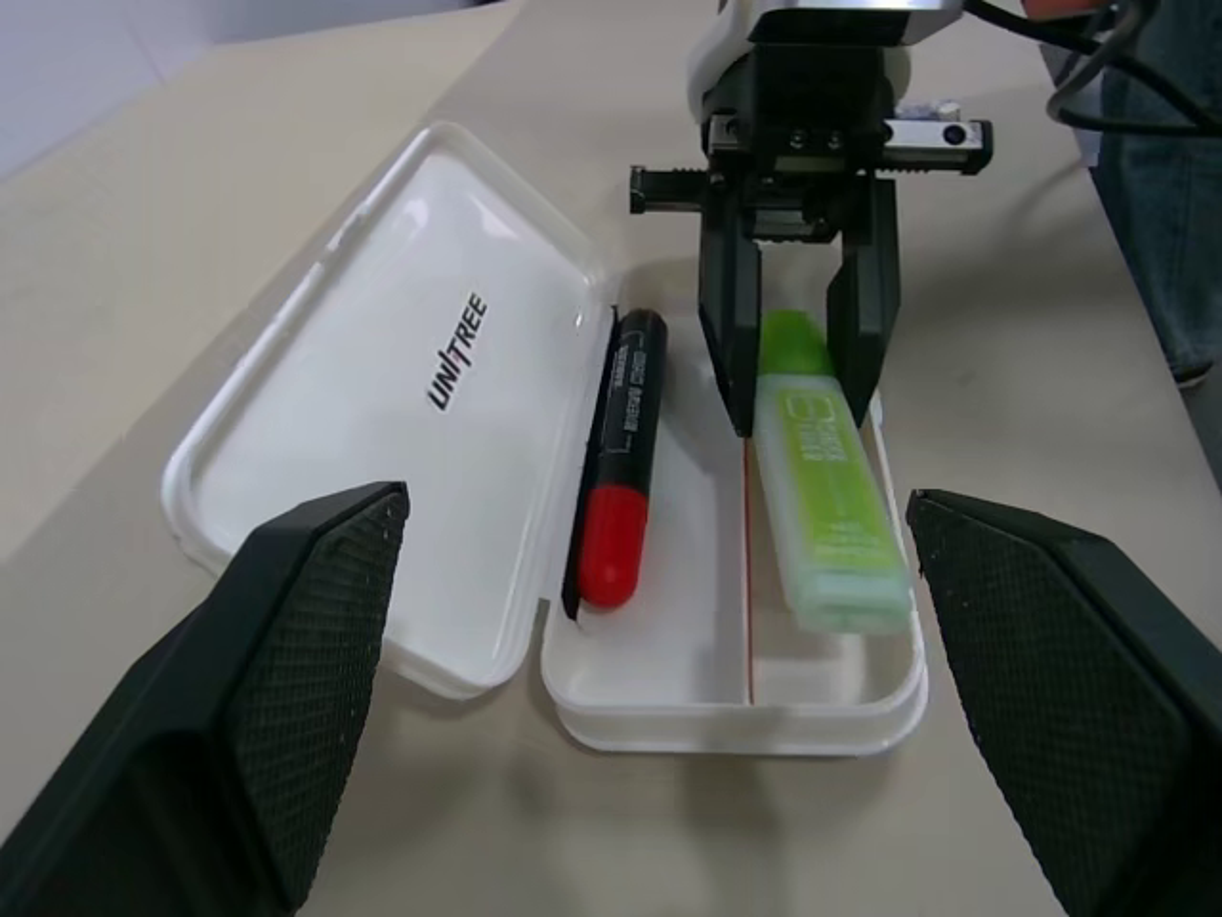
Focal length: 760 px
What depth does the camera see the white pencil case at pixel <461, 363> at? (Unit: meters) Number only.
0.214
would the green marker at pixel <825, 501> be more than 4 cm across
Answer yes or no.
No
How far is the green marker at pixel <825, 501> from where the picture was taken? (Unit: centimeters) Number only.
17.3
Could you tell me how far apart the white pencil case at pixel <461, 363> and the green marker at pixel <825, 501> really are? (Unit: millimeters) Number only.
107
